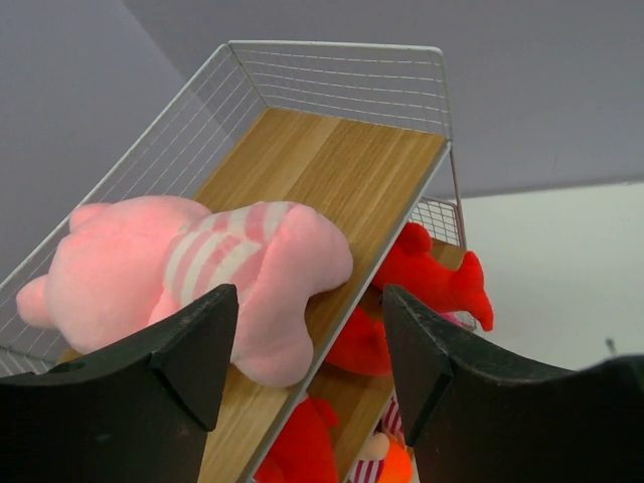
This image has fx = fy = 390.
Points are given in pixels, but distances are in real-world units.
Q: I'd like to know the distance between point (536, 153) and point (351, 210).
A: It's about 49.0 centimetres.
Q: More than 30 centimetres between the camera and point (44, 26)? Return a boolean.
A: true
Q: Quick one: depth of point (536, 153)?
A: Approximately 62.8 centimetres.
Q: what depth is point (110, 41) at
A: 47.4 centimetres from the camera.
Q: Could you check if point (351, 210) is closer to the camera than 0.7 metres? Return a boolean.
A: true
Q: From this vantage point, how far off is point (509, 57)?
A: 49.8 centimetres, roughly.
